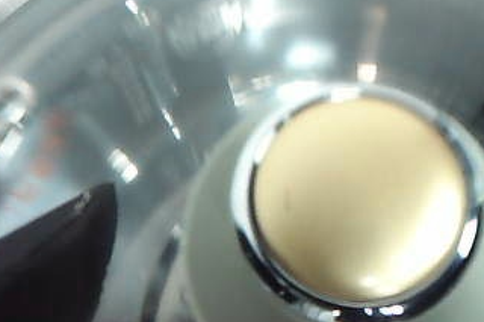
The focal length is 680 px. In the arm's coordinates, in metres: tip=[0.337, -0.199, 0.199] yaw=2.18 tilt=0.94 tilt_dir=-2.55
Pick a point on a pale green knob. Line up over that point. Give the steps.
Pale green knob: at (360, 212)
Where the gripper would land: (329, 201)
Offset right in the image ≈ 0.005 m
Offset up in the image ≈ -0.006 m
Image right, in the arm's axes = (cos(yaw), sin(yaw)) = (cos(2.18), sin(2.18)) = (-0.572, 0.820)
Image up, in the arm's axes = (-sin(yaw), cos(yaw)) = (-0.820, -0.572)
Move = offset right × image right + offset up × image up = 0.005 × (-0.572, 0.820) + (-0.006) × (-0.820, -0.572) = (0.002, 0.008) m
Target = tip + move = (0.337, -0.199) + (0.002, 0.008) = (0.339, -0.191) m
Length of the move = √(0.002² + 0.008²) = 0.008 m
Lined up already (within 0.02 m)? 0.008 < 0.02, so yes
